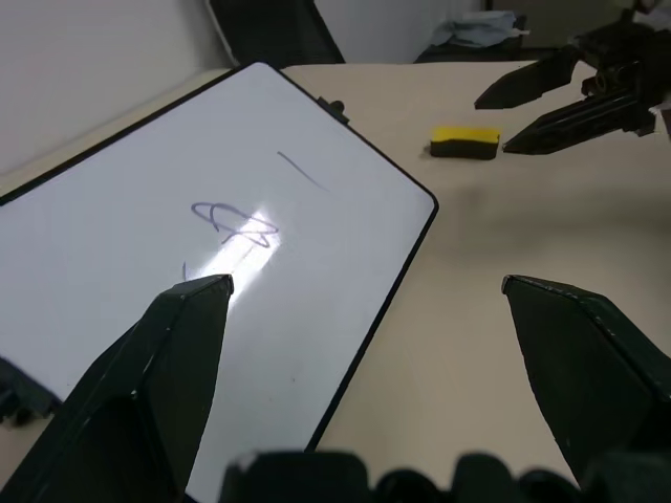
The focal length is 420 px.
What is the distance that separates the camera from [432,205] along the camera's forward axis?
1.160 feet

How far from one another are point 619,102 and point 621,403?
256mm

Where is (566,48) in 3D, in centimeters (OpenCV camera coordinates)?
(16.3, -14.6, 28.7)

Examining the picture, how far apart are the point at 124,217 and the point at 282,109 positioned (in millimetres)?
159

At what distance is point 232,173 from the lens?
10.90 inches

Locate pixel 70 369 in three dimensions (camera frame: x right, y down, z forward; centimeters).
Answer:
(-12.0, 5.2, 18.4)

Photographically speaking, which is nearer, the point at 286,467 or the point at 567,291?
the point at 286,467

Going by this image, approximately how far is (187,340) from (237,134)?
0.817 ft

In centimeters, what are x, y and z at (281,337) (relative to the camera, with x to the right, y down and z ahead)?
(-3.1, 4.8, 23.5)

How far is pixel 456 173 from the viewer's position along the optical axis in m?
0.422

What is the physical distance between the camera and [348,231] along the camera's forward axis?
29.9cm

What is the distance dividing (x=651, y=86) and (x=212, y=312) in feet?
0.957

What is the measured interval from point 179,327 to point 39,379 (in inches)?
6.06

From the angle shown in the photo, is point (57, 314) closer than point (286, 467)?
No

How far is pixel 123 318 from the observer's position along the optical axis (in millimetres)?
204

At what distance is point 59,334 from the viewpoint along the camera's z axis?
0.619 feet

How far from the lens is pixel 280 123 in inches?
12.68

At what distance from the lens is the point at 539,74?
29.7 centimetres

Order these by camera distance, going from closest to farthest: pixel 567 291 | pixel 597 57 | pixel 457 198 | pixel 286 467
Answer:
pixel 286 467 → pixel 567 291 → pixel 597 57 → pixel 457 198

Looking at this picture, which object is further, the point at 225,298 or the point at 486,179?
the point at 486,179

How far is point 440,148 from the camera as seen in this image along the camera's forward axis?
0.432 m

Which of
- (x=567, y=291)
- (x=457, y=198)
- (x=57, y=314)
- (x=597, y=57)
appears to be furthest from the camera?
(x=457, y=198)
